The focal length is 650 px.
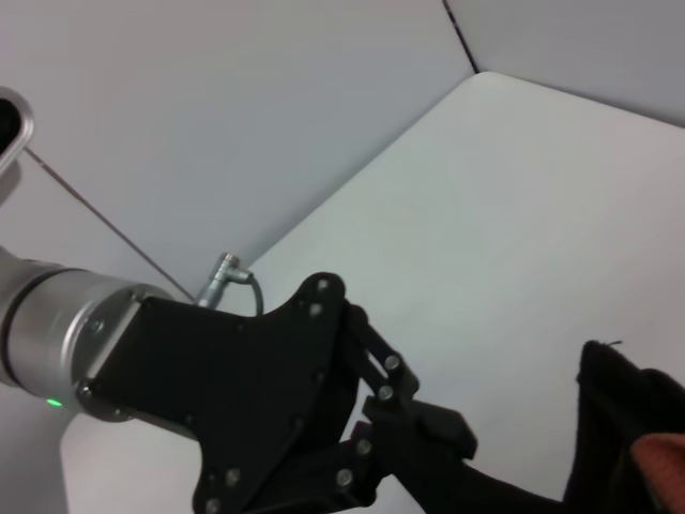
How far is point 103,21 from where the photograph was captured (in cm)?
56.8

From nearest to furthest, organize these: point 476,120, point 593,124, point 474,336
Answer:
1. point 474,336
2. point 593,124
3. point 476,120

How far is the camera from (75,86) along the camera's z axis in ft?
1.899

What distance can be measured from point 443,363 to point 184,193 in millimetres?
338

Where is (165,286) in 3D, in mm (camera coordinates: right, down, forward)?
(-200, 30, 705)

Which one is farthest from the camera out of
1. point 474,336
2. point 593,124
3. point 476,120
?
point 476,120

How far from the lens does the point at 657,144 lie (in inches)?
20.33

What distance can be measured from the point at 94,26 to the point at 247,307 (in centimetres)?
28.9

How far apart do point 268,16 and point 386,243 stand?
24.9cm

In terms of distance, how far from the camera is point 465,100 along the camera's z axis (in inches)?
27.63

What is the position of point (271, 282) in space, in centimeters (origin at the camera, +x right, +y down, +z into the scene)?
(-8.0, 2.4, 65.6)

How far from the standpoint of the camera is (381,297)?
559 millimetres

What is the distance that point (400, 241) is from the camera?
597 millimetres

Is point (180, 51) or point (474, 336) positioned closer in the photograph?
point (474, 336)

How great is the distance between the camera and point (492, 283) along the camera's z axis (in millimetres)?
506

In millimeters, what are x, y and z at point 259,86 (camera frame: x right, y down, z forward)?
(-91, -174, 654)

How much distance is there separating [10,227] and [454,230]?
40.7 cm

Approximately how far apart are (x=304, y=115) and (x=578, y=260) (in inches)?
13.35

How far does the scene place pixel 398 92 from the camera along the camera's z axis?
72.8 cm

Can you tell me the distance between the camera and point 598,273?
1.515 feet

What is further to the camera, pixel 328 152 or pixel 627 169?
pixel 328 152

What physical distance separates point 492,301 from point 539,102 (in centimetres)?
24.1

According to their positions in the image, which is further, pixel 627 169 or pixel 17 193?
pixel 17 193
